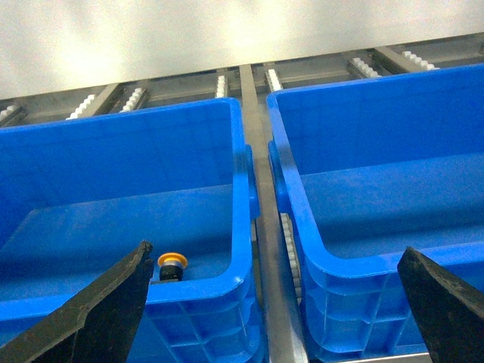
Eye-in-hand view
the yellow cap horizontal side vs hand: left
